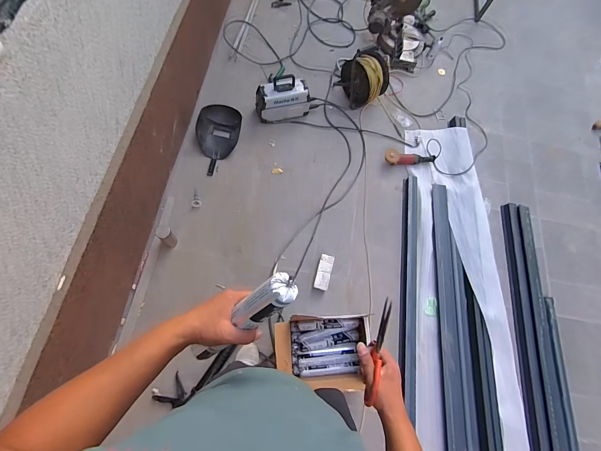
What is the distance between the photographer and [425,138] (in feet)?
6.226

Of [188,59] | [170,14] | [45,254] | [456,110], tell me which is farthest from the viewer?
[456,110]

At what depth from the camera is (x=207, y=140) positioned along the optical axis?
67.46 inches

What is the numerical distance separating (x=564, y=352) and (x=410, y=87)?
1806 mm

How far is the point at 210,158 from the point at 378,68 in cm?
109.5

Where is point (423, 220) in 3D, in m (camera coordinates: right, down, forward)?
(0.698, -0.031, 1.697)

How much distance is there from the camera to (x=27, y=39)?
2.245 ft

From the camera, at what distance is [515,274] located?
167.1cm

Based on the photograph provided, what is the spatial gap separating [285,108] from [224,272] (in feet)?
3.327

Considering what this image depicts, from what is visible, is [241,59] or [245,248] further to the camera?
[241,59]

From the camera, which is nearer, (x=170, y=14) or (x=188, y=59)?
(x=170, y=14)

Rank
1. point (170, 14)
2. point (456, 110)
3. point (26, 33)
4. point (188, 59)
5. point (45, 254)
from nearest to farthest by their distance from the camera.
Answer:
point (26, 33)
point (45, 254)
point (170, 14)
point (188, 59)
point (456, 110)

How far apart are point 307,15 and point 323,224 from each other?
158.8 cm

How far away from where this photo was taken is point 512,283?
1.651 m

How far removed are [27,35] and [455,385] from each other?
77.28 inches

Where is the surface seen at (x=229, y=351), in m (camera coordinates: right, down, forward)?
(-0.321, 0.575, 1.360)

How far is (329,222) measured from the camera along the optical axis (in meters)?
1.677

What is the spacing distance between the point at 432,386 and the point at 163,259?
144.3 centimetres

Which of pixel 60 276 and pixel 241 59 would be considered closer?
pixel 60 276

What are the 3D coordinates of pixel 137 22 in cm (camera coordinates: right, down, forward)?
(-59.8, -74.4, 109.5)

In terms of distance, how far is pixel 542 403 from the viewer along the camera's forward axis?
56.58 inches

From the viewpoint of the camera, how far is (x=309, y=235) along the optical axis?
1.642 meters

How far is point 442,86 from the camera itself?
6.868ft
